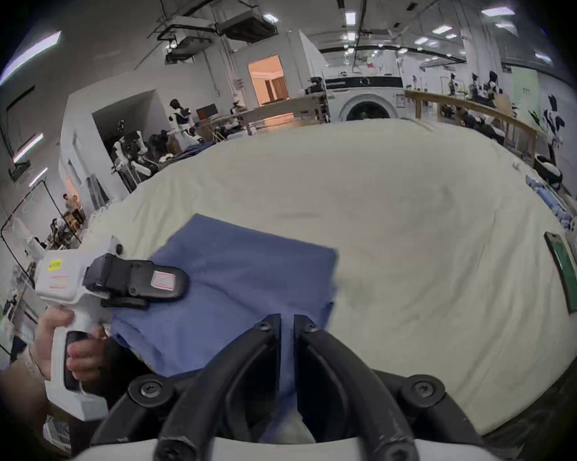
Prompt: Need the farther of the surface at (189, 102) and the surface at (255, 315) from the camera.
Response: Out of the surface at (189, 102) and the surface at (255, 315), the one further from the camera is the surface at (189, 102).

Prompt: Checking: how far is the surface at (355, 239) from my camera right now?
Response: The surface at (355, 239) has a depth from the camera of 0.7 ft.

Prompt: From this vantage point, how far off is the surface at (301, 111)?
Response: Measured from the camera, the surface at (301, 111) is 4.8 ft away.

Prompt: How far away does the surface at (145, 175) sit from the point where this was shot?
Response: The camera is separated from the surface at (145, 175) by 7.9 ft.

